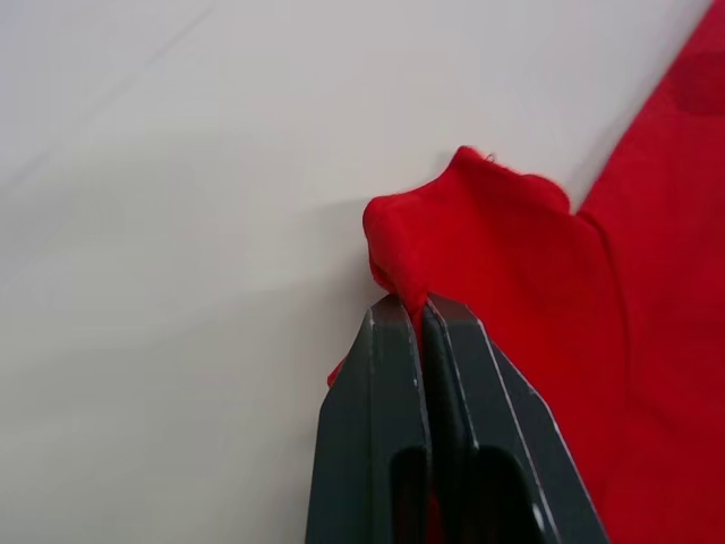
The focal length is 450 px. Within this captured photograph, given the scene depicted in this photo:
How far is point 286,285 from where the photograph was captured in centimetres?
11.9

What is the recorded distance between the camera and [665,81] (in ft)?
0.537

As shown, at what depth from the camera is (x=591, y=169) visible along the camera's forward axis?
13.9 cm

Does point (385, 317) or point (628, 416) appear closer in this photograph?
point (385, 317)

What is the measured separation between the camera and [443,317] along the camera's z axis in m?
0.074

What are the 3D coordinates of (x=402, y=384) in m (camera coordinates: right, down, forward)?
(0.005, 0.016, 0.063)

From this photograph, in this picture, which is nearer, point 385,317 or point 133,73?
point 385,317

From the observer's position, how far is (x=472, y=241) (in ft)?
0.389

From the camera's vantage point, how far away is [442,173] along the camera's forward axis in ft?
0.425

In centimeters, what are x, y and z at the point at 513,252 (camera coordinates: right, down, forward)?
(4.0, -0.5, 11.9)

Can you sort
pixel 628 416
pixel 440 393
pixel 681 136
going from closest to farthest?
pixel 440 393 → pixel 628 416 → pixel 681 136

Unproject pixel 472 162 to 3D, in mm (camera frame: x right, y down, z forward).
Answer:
(30, -29, 124)

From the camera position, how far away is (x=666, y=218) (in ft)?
0.428

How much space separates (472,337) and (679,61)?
0.167 m

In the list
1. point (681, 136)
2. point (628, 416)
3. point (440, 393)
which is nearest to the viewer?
point (440, 393)

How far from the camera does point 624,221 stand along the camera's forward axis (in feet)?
0.416

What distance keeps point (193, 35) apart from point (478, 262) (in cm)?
13.3

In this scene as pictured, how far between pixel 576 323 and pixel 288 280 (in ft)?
0.243

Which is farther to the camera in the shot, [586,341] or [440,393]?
[586,341]

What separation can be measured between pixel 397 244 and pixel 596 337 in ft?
0.185

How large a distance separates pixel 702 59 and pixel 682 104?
0.028 metres

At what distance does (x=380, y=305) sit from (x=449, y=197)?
0.052 metres

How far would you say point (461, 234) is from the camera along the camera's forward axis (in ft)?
0.389
